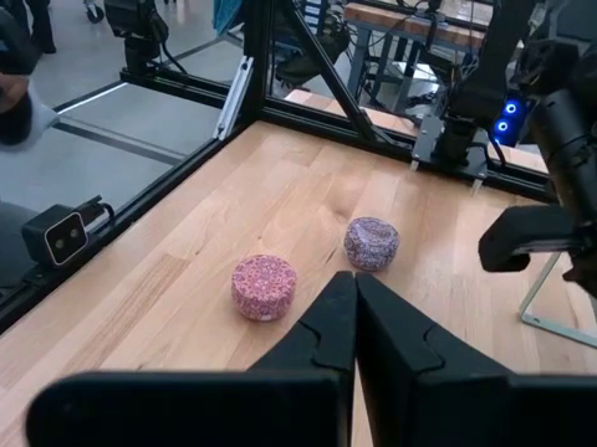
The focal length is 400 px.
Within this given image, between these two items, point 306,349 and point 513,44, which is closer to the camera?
point 306,349

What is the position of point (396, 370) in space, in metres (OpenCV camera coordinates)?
(0.016, 0.025, 0.067)

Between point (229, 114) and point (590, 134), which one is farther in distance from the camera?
point (229, 114)

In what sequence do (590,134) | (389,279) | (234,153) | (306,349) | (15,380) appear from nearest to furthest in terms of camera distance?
(306,349)
(590,134)
(15,380)
(389,279)
(234,153)

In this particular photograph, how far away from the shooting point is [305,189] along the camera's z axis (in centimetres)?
58.8

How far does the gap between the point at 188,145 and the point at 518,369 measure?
2012 millimetres

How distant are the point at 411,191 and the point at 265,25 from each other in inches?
13.81

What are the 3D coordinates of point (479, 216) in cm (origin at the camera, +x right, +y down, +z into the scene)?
(27.1, -1.0, 58.7)

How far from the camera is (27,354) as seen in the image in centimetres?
34.6

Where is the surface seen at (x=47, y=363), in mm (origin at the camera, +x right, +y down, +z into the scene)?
(-207, 116, 342)

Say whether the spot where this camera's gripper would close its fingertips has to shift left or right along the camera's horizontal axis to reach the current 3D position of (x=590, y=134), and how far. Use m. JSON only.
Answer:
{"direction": "right", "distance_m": 0.190}

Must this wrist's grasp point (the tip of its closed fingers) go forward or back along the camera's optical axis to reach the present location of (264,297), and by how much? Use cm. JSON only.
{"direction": "forward", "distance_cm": 26.7}

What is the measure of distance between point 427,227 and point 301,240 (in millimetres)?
182

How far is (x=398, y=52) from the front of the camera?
3165mm

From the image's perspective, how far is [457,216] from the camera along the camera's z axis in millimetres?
580

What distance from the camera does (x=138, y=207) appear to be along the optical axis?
503mm

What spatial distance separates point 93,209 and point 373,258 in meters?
0.314

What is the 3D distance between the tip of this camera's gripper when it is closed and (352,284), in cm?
1.6

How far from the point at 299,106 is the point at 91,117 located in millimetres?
1945

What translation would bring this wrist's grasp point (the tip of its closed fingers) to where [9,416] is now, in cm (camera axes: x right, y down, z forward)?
(-23.0, 12.5, 19.9)

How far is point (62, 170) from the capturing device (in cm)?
185.9

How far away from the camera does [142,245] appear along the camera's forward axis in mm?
462

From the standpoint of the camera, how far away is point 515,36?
514mm

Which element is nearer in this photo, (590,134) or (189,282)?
(590,134)

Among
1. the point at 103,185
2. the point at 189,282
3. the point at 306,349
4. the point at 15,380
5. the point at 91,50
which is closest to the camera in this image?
the point at 306,349

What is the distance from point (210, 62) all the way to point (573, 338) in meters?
3.154

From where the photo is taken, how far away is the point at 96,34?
3.320 meters
